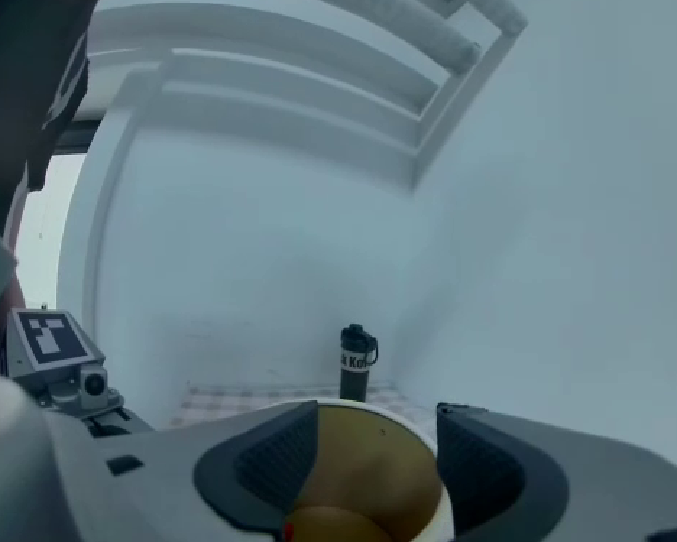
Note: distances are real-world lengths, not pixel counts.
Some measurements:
Input: Report the point-to-point distance between the spot at pixel x=531, y=406 and the spot at pixel x=307, y=314. Use a full sentence.
Output: The real-world distance between the spot at pixel x=531, y=406 and the spot at pixel x=307, y=314 is approximately 0.589 m.
Input: In the actual world, the spot at pixel x=198, y=421 is how far from the spot at pixel x=488, y=451? Use a full sentence.
Output: The Euclidean distance from the spot at pixel x=198, y=421 to the spot at pixel x=488, y=451 measures 0.548 m.
Input: If I'm looking through this camera, how far away is the spot at pixel x=198, y=421? Use a full sentence.
Output: From where the picture was taken, the spot at pixel x=198, y=421 is about 0.374 m away.
Input: Is the spot at pixel x=385, y=260 in front of the spot at pixel x=488, y=451, as seen from the camera? Write 1 for yes and 0 for no.
Output: 0
Input: Relative to the camera, is the spot at pixel x=222, y=125 farther off than the spot at pixel x=531, y=406? Write 1 for yes and 0 for no.
Output: 1
